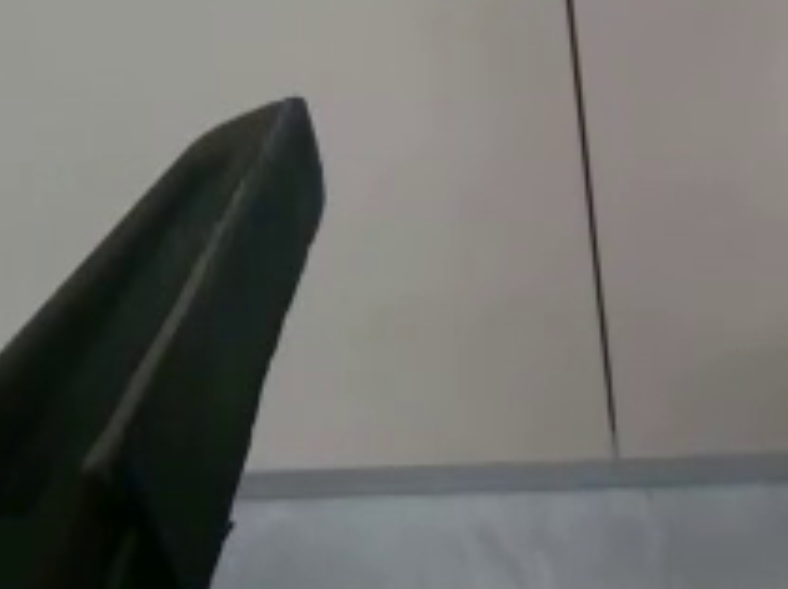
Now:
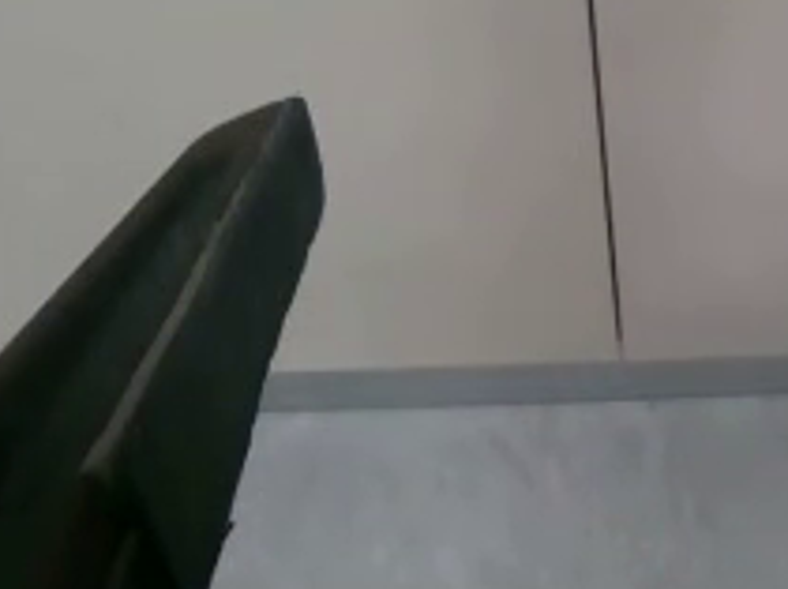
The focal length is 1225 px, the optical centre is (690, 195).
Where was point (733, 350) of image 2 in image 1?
[736, 448]
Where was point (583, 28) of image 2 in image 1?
[571, 126]
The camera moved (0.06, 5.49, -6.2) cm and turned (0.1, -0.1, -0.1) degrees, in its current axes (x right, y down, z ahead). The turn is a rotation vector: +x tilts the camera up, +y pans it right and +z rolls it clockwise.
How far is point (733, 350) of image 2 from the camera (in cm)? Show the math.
Match in image 1: (736, 448)
Lens distortion: small
Without the rotation = (736, 448) rotated by (-0.1, 0.1, 0.1) degrees = (738, 450)
Shift in y = 450 - 350 = 100 px
Pixels from centre = 450 - 195 = 255 px
Depth = (focal length * move down - pixels from centre * move ahead) / shift = (1225 * 5.49 - 255 * (-6.2)) / 100 = (6725.25 - (-1581)) / 100 = 8306.25 / 100 = 83.1 cm
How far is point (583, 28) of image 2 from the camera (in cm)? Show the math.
Match in image 1: (571, 126)
Lens distortion: small
Without the rotation = (571, 126) rotated by (-0.1, 0.1, 0.1) degrees = (573, 128)
Shift in y = 128 - 28 = 100 px
Pixels from centre = 128 - 195 = -67 px
Depth = (focal length * move down - pixels from centre * move ahead) / shift = (1225 * 5.49 - (-67) * (-6.2)) / 100 = (6725.25 - 415.4) / 100 = 6309.85 / 100 = 63.1 cm
